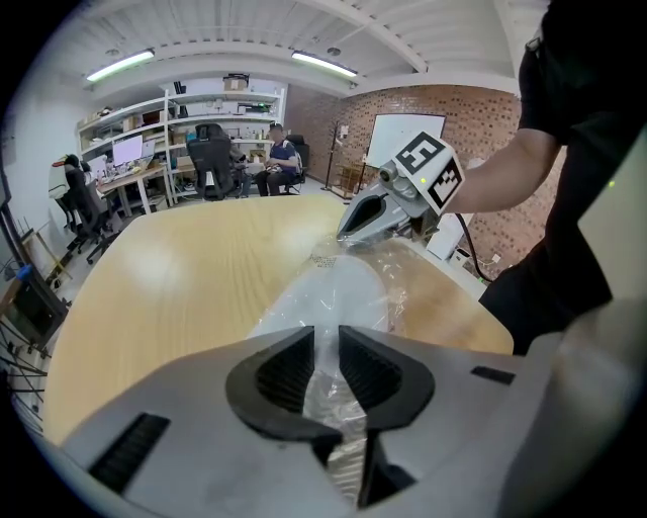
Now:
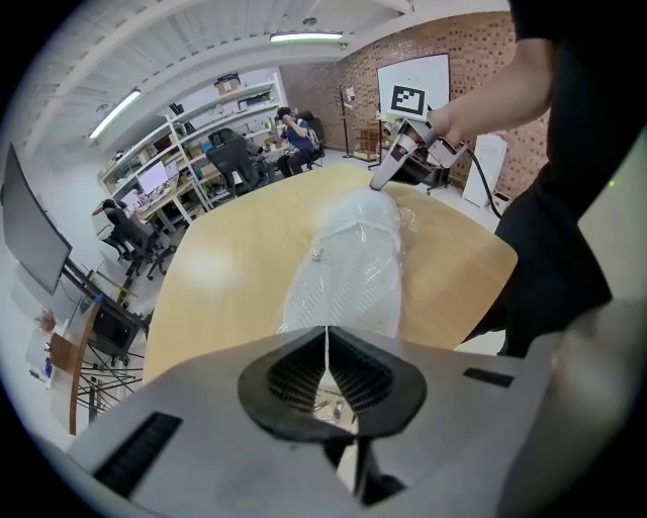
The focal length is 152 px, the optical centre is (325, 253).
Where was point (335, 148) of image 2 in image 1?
[315, 178]
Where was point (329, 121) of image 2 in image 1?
[316, 152]
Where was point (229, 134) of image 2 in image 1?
[218, 131]
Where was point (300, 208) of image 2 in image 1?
[271, 246]
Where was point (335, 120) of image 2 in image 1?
[322, 152]
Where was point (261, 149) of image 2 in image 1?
[244, 157]
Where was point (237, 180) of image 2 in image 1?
[209, 182]
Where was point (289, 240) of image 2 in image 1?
[246, 300]
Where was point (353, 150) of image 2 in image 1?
[332, 184]
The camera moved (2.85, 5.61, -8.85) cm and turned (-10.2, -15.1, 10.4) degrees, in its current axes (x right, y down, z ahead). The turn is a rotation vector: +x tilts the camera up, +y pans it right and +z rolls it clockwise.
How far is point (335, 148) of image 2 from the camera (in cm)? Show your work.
In image 1: (315, 178)
Lens distortion: too large to triangulate
Depth by eye ≈ 431.7 cm
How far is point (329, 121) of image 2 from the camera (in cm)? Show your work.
In image 1: (316, 152)
Lens distortion: too large to triangulate
Depth by eye ≈ 385.8 cm
